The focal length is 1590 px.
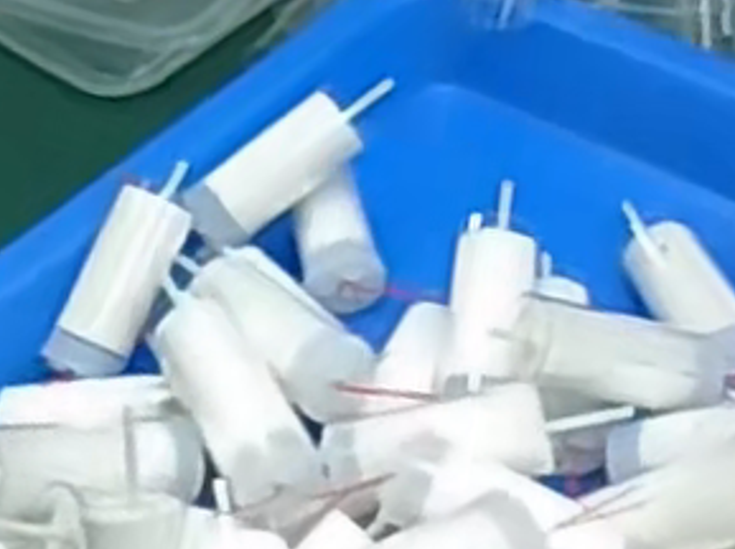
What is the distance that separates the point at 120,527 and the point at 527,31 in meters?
0.222

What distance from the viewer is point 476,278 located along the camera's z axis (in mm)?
386

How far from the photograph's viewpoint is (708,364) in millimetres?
375

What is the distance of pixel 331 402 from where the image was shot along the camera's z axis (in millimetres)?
365

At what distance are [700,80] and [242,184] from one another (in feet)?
0.443

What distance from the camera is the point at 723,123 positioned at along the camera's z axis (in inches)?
17.76

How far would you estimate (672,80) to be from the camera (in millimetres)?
454

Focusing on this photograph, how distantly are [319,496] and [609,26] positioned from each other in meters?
0.190

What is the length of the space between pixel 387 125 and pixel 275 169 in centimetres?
7.1

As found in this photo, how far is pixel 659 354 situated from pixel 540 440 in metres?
0.044

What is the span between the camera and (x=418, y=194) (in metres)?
0.486

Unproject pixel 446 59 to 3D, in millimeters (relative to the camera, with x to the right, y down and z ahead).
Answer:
(24, -64, 472)

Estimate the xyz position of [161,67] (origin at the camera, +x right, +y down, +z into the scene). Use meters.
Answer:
(-0.066, -0.066, 0.502)

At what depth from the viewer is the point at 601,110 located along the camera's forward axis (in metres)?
0.465

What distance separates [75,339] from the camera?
39.6 centimetres

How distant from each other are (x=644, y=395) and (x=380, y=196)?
14.3 cm

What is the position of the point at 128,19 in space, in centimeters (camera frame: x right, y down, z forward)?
(-7.8, -8.3, 50.9)

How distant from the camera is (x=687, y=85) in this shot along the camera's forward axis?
453 millimetres
